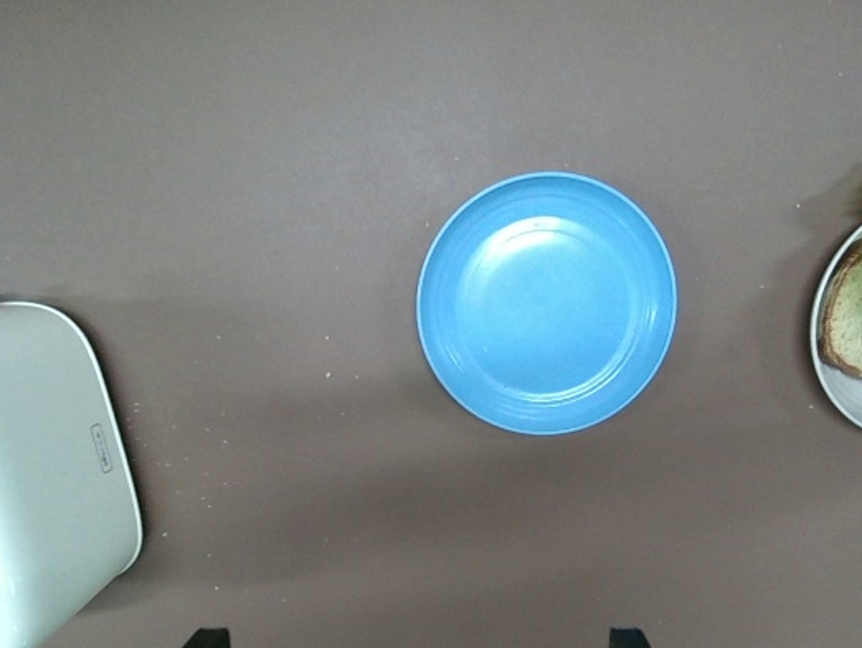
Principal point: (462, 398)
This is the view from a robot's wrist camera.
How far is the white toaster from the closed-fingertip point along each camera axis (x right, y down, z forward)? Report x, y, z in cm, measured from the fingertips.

-25.7, 1.1, 23.1

